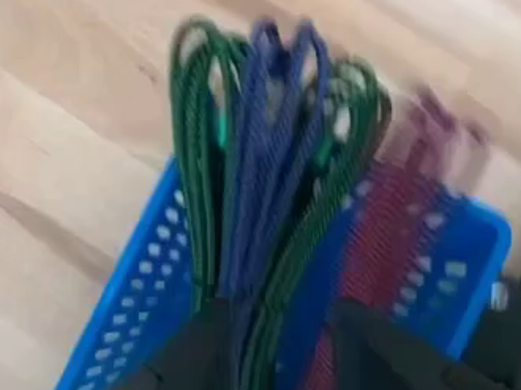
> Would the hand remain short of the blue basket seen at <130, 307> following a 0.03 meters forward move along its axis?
yes
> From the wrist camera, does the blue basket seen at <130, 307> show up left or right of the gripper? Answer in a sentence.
It's left for the blue basket seen at <130, 307>.
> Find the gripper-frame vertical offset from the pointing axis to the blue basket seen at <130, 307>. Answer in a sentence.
Shift 0.034 meters down.
